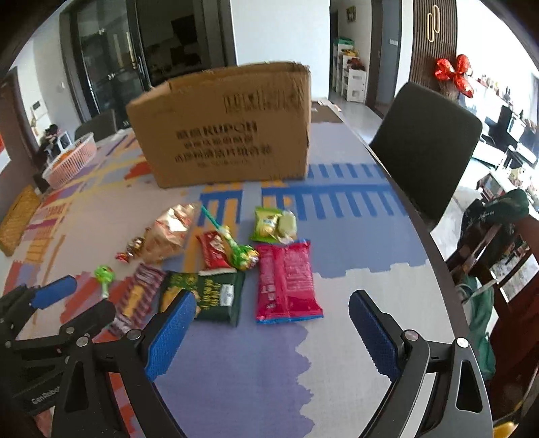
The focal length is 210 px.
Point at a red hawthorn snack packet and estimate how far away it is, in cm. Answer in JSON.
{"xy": [287, 298], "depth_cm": 16.7}
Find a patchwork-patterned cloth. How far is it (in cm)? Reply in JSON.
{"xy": [251, 379], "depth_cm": 13.7}
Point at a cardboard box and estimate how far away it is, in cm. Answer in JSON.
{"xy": [231, 123], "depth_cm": 21.4}
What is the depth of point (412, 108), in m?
0.492
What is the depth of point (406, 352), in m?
0.059
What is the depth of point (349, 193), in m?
0.265
